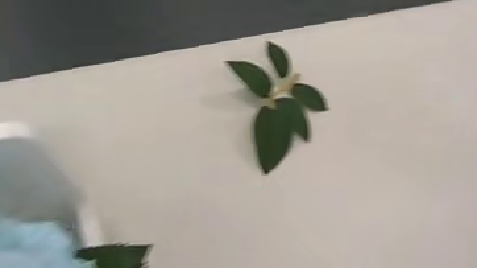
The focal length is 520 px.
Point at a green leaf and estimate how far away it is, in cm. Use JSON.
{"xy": [256, 79], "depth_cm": 54.3}
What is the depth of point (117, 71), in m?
0.54
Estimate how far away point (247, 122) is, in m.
0.53
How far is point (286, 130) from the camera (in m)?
0.52
